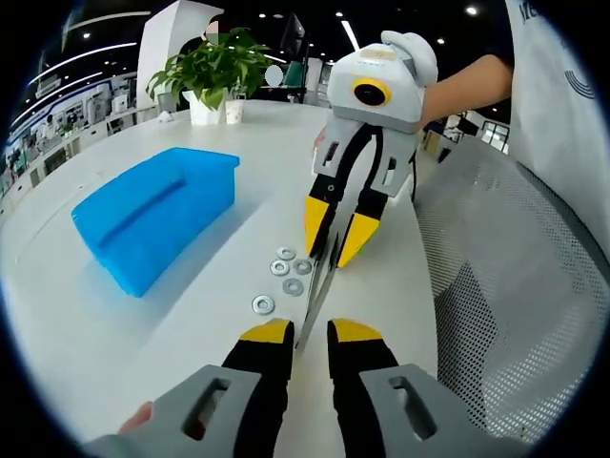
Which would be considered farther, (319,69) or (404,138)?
(319,69)

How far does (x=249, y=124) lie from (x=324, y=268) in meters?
0.587

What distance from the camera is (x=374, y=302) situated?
0.147 meters

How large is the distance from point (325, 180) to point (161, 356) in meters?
0.182

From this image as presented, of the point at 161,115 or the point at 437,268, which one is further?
the point at 161,115

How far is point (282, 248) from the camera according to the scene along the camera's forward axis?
0.583ft

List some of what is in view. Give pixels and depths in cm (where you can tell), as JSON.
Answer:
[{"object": "tweezers", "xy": [314, 297], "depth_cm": 14.4}, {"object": "mesh chair", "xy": [496, 287]}]

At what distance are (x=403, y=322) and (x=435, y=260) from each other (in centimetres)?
11.3

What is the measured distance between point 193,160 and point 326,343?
242 millimetres

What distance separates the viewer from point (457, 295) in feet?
0.529

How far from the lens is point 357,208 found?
154mm

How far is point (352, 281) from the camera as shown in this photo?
0.162 meters

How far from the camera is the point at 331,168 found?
0.164 m

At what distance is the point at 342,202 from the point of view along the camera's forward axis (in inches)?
10.13

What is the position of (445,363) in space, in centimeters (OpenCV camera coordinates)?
(12.0, 11.5, 11.5)

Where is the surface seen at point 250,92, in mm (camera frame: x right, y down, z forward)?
(-187, -452, 522)

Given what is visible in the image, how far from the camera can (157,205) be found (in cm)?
19.3

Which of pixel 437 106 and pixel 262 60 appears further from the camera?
pixel 262 60
